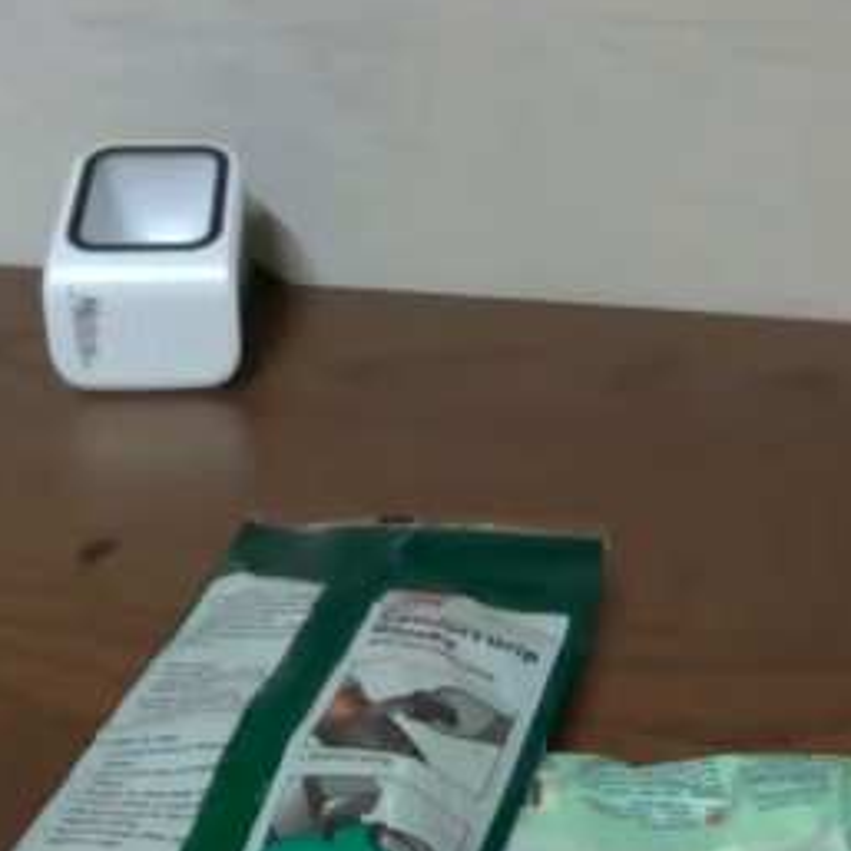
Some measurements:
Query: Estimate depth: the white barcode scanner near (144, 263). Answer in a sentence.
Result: The distance between the lens and the white barcode scanner near (144, 263) is 48.9 cm.
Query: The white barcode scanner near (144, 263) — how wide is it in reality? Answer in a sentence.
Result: The real-world width of the white barcode scanner near (144, 263) is close to 8.8 cm.
